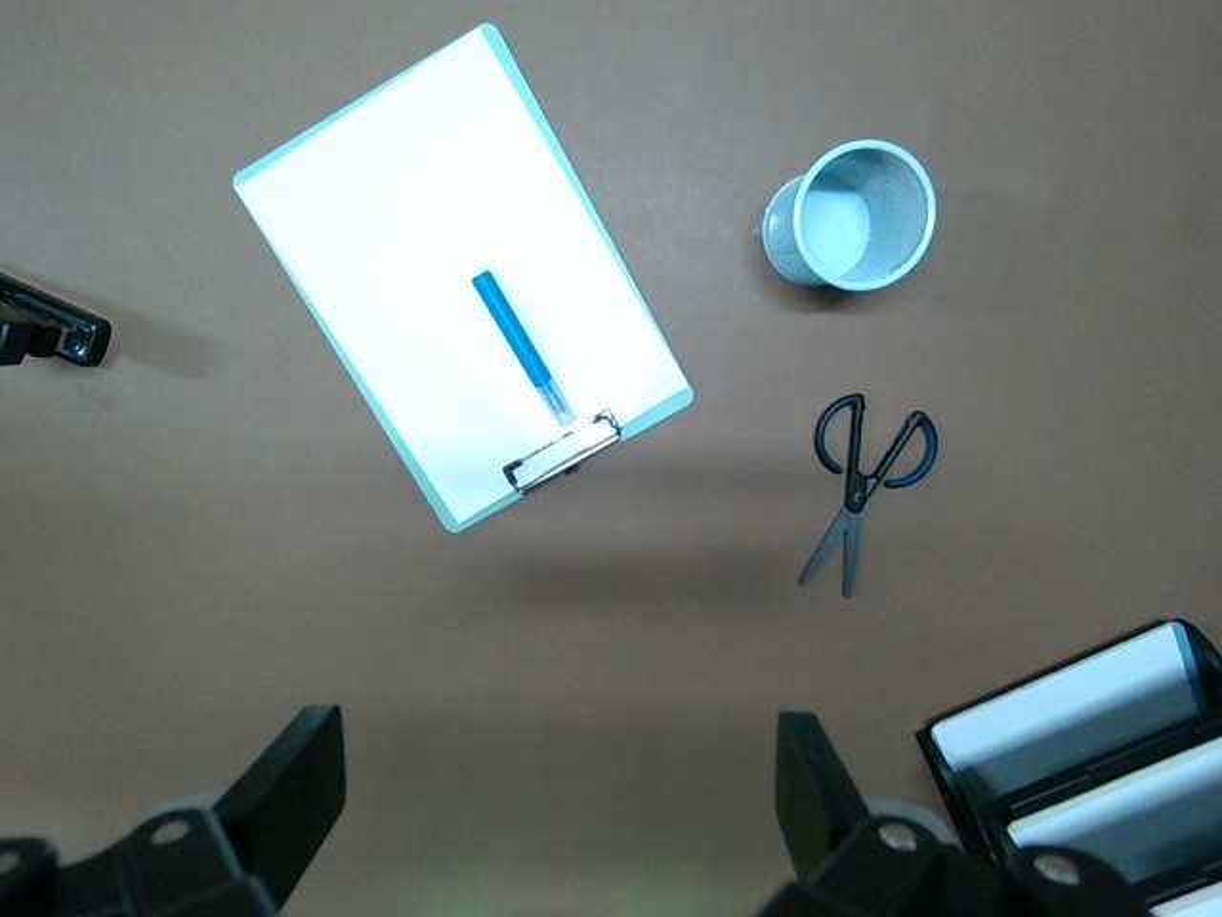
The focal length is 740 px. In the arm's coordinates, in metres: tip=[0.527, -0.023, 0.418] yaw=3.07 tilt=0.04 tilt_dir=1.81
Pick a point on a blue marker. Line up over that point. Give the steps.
Blue marker: at (489, 291)
Where the gripper would land: (589, 456)
Gap right in the image ≈ -0.070 m
Gap up in the image ≈ 0.124 m
Image right, in the arm's axes = (cos(yaw), sin(yaw)) = (cos(3.07), sin(3.07)) = (-0.997, 0.072)
Image up, in the arm's axes = (-sin(yaw), cos(yaw)) = (-0.072, -0.997)
Move = gap right * image right + gap up * image up = -0.070 * (-0.997, 0.072) + 0.124 * (-0.072, -0.997) = (0.061, -0.129) m
Goal = tip + move = (0.527, -0.023) + (0.061, -0.129) = (0.588, -0.152) m
Distance to move = sqrt(0.061^2 + (-0.129)^2) = 0.143 m
Already lined up (within 0.02 m)? 0.143 >= 0.02, so no
